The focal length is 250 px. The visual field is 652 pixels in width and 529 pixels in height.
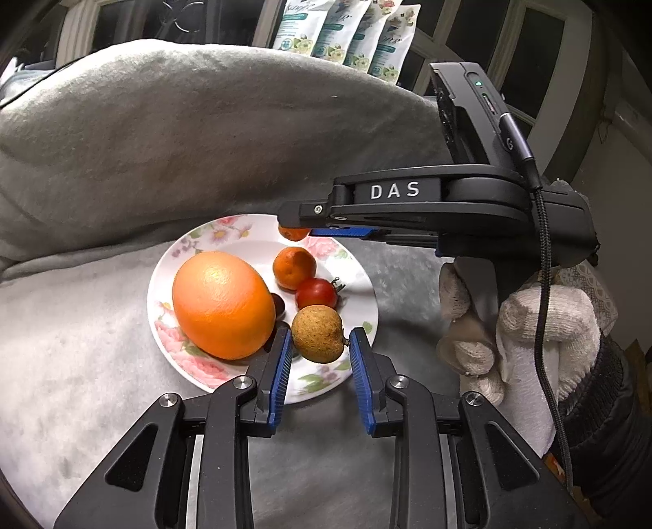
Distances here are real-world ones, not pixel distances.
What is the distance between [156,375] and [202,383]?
0.170ft

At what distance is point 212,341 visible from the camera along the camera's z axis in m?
0.130

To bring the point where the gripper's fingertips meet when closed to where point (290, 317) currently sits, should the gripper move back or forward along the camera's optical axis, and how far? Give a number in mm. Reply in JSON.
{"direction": "forward", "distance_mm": 70}

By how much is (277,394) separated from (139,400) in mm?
126

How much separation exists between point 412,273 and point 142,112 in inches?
12.50

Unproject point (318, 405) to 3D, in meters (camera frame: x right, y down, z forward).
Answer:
(-0.002, 0.094, 0.157)

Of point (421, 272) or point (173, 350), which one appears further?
point (421, 272)

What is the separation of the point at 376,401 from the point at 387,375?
1.5 centimetres

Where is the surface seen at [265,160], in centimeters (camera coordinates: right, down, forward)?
(-5.4, -10.7, 22.1)

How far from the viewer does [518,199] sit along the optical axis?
2.51 inches

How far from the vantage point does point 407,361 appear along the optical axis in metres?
0.196

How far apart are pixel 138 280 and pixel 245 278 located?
0.128m

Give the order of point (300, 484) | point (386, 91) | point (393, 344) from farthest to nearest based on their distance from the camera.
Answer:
point (386, 91) → point (393, 344) → point (300, 484)

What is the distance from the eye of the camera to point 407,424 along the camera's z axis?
0.192 ft

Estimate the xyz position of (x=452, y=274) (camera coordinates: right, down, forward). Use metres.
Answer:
(0.071, 0.002, 0.122)

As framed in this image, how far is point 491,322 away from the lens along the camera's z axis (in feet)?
0.332

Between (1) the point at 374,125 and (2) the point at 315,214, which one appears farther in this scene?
(1) the point at 374,125

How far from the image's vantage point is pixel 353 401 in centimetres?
16.3

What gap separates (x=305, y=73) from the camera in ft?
0.582

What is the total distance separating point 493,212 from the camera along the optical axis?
0.066 m

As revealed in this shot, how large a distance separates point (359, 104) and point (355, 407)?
28.8 centimetres

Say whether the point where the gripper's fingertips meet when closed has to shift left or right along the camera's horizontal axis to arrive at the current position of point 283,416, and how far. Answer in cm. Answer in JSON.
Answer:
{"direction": "left", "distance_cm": 2.5}

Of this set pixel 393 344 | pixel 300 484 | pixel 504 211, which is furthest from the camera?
pixel 393 344

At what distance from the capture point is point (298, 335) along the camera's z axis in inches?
4.46

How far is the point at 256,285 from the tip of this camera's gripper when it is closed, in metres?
0.049

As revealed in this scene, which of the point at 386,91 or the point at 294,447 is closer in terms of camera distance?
the point at 294,447

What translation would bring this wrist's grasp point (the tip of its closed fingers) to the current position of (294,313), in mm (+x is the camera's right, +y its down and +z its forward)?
(-23, 1, 74)
